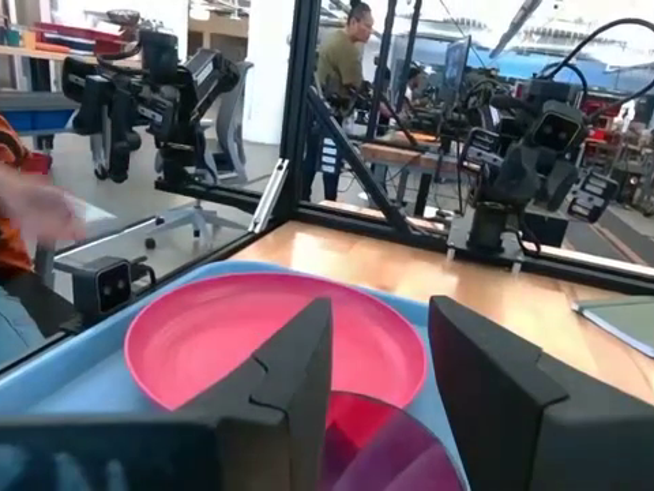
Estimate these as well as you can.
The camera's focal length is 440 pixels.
1. How far is point (611, 352) from point (620, 404), in centimeters? Write numbers in words.
Fifty-five centimetres
2. Is point (611, 352) at less than 80 centimetres from the camera? Yes or no?
Yes
3. Estimate the true distance between point (493, 375) and point (235, 337). Use centimeters. Write numbers in words.
Thirty-six centimetres
